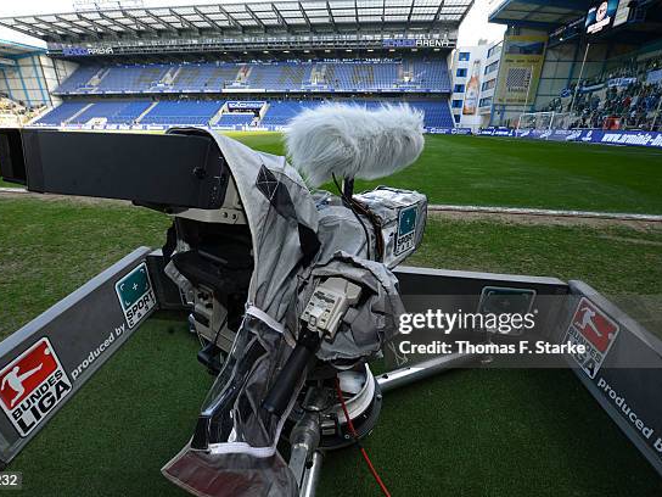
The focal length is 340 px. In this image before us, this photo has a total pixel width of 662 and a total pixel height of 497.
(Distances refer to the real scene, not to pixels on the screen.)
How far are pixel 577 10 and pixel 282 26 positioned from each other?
2188cm

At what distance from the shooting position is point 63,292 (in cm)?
259

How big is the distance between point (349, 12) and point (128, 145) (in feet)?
106

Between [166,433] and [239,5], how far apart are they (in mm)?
32117

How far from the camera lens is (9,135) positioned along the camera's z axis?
74cm

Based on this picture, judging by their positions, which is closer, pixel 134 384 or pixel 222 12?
pixel 134 384

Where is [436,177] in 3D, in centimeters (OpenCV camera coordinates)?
(227, -154, 755)

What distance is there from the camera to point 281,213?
869mm

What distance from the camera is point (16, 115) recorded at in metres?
32.0

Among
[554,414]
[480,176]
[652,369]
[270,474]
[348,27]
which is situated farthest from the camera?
[348,27]

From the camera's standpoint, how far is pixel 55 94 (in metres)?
33.9

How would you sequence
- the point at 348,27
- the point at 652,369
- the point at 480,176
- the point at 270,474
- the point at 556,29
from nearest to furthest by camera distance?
the point at 270,474 → the point at 652,369 → the point at 480,176 → the point at 556,29 → the point at 348,27

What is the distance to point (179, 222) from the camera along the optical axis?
1.07m

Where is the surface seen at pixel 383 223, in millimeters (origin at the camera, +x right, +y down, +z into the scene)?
(203, -97, 1346)

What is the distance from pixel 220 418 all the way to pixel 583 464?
1.56 metres

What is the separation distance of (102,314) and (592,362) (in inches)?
100

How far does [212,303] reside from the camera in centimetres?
117

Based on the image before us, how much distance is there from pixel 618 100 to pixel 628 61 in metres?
5.31

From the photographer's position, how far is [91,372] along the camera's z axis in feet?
5.73

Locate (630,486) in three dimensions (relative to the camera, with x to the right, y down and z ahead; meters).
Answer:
(1.19, 0.94, 1.41)

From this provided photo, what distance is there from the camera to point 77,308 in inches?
63.6

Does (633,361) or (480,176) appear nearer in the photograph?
(633,361)
